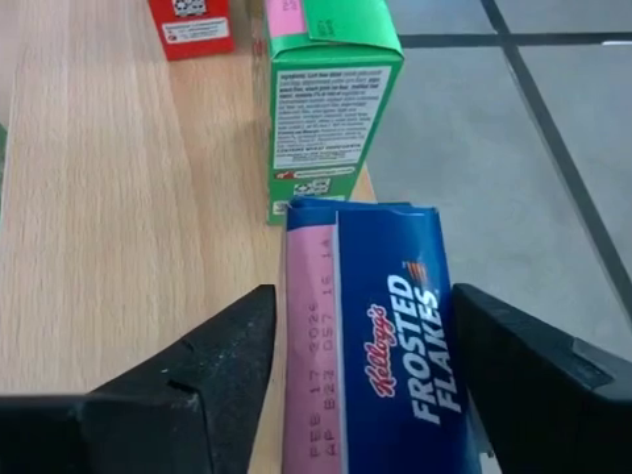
what depth is the blue cereal box located at x=369, y=344 at
3.7 inches.
How far is the spot at pixel x=245, y=140 from me, looking through this camera?
10.2 inches.
Please report the distance between the lens and the spot at pixel x=439, y=49.
66.6 inches.
I want the one farther from the camera, the spot at pixel x=565, y=84 or the spot at pixel x=207, y=252.
The spot at pixel x=565, y=84.
Looking at this photo, what's the depth of the spot at pixel x=275, y=224?
9.4 inches.
How far do you reckon the spot at pixel x=245, y=140 is from the blue cereal box located at x=369, y=344?
7.5 inches.
Please determine how far apart the spot at pixel x=439, y=49 and the spot at pixel x=207, y=252 are.
68.5 inches.
